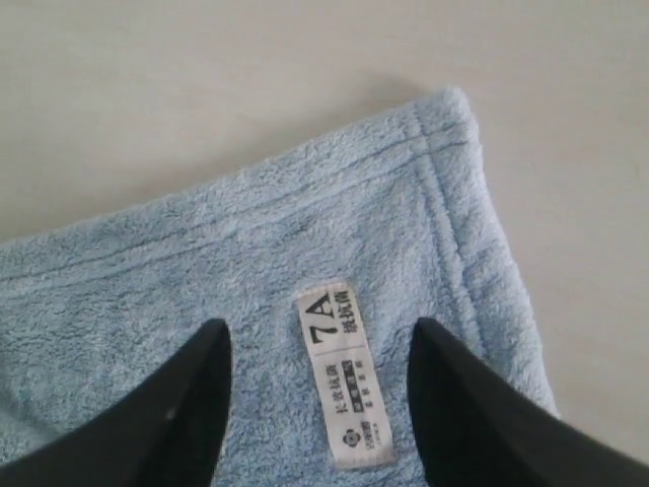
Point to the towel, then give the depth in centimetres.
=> (204, 264), 17.5 cm
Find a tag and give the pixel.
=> (347, 370)
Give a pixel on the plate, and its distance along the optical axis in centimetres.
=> Not visible
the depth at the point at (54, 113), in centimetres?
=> 19.9 cm
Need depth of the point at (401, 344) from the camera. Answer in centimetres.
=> 15.5 cm
